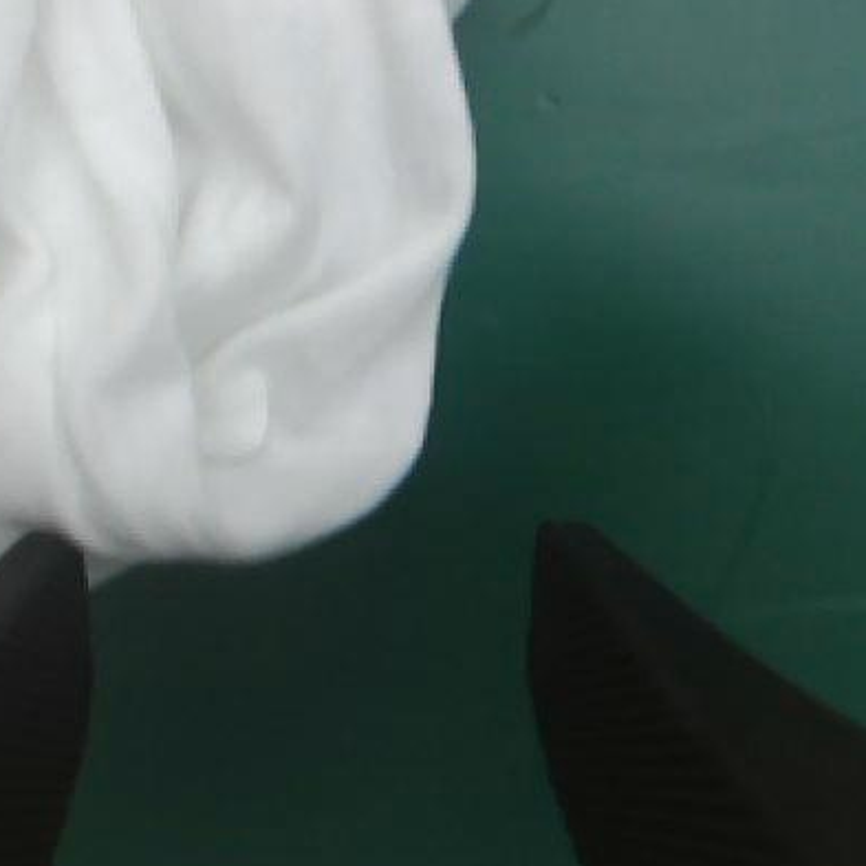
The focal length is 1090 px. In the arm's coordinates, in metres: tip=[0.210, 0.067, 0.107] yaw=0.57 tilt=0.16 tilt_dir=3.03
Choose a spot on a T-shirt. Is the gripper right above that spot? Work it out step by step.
T-shirt: pixel (25, 197)
Spot straight below the gripper: (323, 491)
Offset right in the picture ≈ -0.029 m
Offset up in the picture ≈ 0.045 m
Picture right, in the arm's axes = (cos(yaw), sin(yaw)) = (cos(0.57), sin(0.57)) = (0.842, 0.540)
Picture up, in the arm's axes = (-sin(yaw), cos(yaw)) = (-0.540, 0.842)
Move = offset right · picture right + offset up · picture up = -0.029 · (0.842, 0.540) + 0.045 · (-0.540, 0.842) = (-0.049, 0.022) m
Target = tip + move = (0.210, 0.067) + (-0.049, 0.022) = (0.161, 0.089) m
Length of the move = √((-0.049)² + 0.022²) = 0.054 m
Lined up (within 0.02 m)? 0.054 ≥ 0.02, so no
